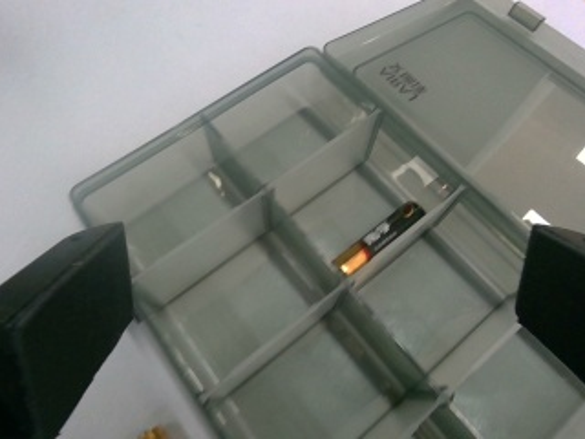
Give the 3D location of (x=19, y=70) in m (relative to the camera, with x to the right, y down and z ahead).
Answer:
(-0.165, -0.090, 0.235)

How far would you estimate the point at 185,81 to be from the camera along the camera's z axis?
0.23 meters

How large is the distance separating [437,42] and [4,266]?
0.27m

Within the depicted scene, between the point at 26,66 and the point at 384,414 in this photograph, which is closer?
the point at 384,414

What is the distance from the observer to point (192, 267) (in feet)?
0.55

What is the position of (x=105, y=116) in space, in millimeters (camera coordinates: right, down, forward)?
(-106, -59, 222)

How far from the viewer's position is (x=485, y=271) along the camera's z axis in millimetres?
187

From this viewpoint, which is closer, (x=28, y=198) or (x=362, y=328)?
(x=362, y=328)

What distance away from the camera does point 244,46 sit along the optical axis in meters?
0.24

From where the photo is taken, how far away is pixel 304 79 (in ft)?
0.76

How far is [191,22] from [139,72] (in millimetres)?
48

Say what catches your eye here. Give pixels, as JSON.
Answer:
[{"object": "single battery", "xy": [379, 238]}]

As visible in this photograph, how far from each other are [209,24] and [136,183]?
0.13 meters

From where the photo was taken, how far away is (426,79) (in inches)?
8.97

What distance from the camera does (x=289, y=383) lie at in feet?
0.55

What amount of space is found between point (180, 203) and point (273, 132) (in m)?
0.06

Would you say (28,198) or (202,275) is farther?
(28,198)

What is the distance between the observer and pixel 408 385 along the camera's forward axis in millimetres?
162
